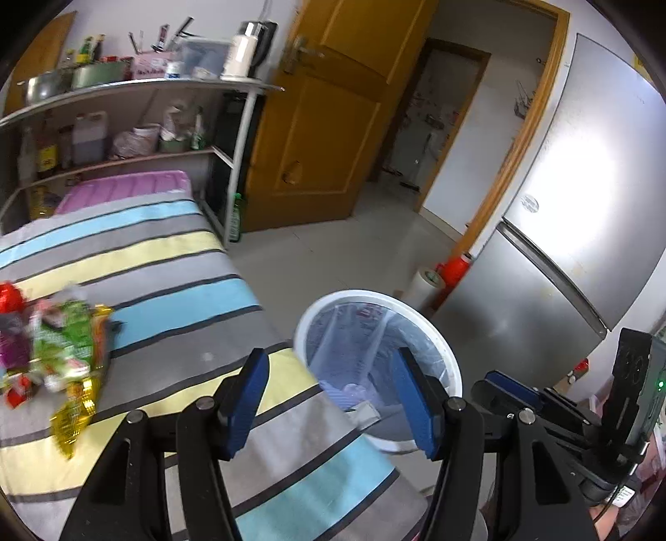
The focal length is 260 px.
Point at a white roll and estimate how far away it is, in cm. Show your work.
Pixel: (426, 284)
Edge pixels: (411, 281), (435, 297)
Apparent size = √((435 - 411)² + (297 - 281)²) = 29 px
Actual size ≈ 11.4 cm
Distance from the camera = focal length · actual size / apparent size = 260 · 11.4 / 29 = 102.2 cm
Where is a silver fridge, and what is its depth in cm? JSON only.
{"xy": [535, 327], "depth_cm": 53.8}
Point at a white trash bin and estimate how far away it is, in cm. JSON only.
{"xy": [348, 337], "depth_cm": 42.3}
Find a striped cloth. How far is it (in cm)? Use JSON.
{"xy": [306, 477], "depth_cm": 14.4}
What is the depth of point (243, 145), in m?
0.790
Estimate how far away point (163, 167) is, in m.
0.889
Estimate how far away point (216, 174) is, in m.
1.062
